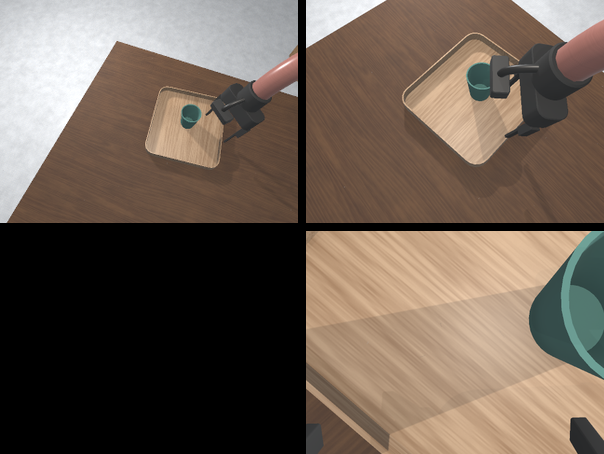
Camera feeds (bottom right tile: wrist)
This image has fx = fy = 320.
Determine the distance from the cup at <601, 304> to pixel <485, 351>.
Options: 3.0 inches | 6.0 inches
3.0 inches

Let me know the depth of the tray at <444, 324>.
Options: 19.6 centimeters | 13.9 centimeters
19.6 centimeters

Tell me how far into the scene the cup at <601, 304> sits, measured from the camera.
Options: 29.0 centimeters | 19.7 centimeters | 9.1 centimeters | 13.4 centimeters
19.7 centimeters

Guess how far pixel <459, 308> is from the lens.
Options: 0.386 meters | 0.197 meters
0.197 meters

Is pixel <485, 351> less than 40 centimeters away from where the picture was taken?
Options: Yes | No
Yes

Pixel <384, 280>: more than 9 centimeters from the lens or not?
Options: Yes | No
Yes

